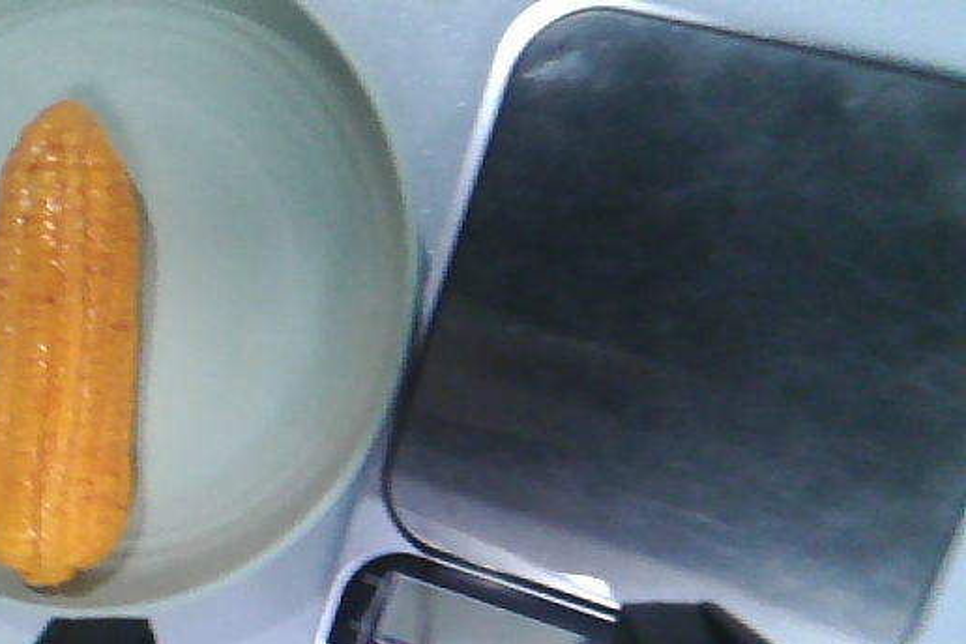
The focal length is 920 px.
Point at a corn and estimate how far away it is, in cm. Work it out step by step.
Pixel: (57, 351)
Edge pixels: (45, 585), (65, 102)
Apparent span = √((65 - 45)² + (585 - 102)²) = 483 px
Real span ≈ 13.3 cm
Depth = focal length · real span / apparent span = 920 · 13.3 / 483 = 25.3 cm
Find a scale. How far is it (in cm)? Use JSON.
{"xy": [686, 388], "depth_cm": 22.5}
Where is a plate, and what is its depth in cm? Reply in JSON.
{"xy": [244, 126], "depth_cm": 27.1}
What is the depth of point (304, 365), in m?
0.272
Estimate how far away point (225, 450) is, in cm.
27.9
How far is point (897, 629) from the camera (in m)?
0.221
